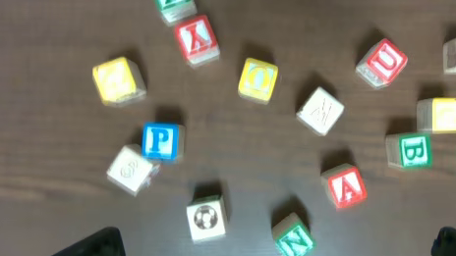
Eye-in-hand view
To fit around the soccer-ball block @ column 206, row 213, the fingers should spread 0.032 m.
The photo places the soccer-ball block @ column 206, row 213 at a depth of 0.280 m.
